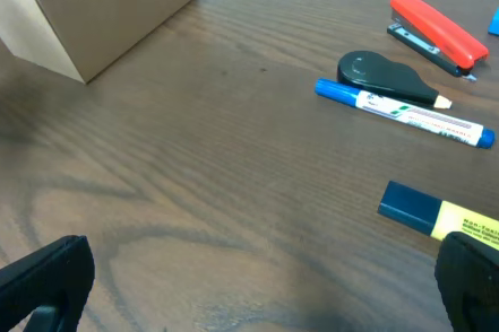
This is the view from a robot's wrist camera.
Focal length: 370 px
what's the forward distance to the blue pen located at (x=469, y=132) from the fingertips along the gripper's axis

0.167 m

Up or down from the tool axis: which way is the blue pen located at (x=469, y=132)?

Down

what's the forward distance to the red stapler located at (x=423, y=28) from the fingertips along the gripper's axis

0.263 m

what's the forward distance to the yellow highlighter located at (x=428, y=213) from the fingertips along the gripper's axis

0.107 m

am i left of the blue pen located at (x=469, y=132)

Yep

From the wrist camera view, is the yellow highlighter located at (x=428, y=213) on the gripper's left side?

Nope

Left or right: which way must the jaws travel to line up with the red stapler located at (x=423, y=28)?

Right

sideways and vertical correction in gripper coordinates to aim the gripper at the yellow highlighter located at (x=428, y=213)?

Right by 0.100 m and down by 0.068 m

